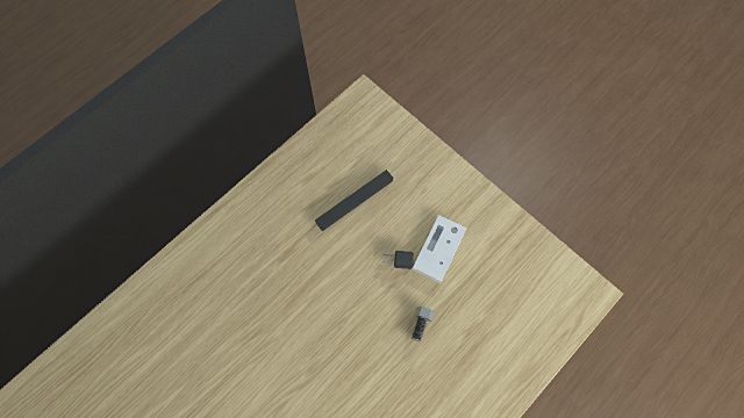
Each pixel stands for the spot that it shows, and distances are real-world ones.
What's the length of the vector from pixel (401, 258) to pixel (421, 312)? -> 8.9 centimeters
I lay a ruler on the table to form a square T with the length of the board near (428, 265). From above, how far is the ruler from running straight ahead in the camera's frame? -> 63 degrees
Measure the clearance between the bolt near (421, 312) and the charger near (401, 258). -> 6.0 centimeters
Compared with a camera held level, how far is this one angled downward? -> 70 degrees
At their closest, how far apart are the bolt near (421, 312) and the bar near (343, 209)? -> 19.1 centimeters
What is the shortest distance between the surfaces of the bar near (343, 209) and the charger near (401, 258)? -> 9.3 centimeters
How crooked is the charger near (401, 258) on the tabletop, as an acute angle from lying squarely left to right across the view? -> 5 degrees
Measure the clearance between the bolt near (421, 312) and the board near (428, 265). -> 4.8 centimeters
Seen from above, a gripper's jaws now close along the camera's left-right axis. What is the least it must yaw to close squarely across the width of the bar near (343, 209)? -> 53 degrees
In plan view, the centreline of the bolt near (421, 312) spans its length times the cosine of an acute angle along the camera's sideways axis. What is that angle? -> 70 degrees
